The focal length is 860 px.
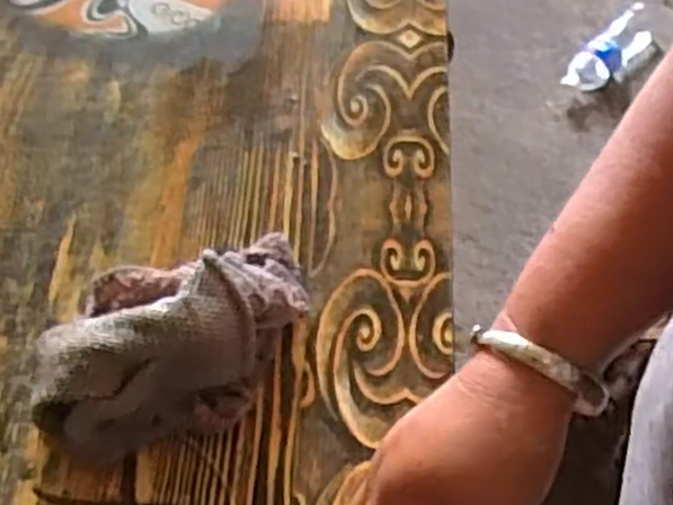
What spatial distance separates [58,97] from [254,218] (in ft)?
0.517

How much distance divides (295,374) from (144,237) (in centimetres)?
12.0

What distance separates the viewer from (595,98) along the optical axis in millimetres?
1481

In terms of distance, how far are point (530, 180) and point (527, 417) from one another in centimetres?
116.0

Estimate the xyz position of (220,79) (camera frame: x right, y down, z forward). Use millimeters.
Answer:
(-73, -108, 540)

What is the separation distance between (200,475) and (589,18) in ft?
4.636

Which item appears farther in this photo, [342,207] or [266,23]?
[266,23]

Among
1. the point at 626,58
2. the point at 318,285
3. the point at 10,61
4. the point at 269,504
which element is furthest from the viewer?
the point at 626,58

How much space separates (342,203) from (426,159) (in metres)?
0.057

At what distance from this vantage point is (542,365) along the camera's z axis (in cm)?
32.3

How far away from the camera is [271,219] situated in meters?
0.486

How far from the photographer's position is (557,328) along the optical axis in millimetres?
322

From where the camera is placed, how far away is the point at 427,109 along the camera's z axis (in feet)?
1.716

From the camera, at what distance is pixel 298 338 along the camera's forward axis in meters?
0.446

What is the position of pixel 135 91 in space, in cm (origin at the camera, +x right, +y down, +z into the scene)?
(-12.5, -10.0, 53.5)

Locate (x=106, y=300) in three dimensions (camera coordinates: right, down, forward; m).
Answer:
(-0.111, 0.023, 0.417)

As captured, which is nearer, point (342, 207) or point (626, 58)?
point (342, 207)

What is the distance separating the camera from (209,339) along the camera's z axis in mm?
402

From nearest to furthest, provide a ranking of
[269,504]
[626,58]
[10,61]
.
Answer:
[269,504] < [10,61] < [626,58]

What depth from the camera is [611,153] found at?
33.3cm

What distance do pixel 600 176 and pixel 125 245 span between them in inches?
10.40

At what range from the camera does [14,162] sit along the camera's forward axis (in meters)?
0.509

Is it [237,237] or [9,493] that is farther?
[237,237]
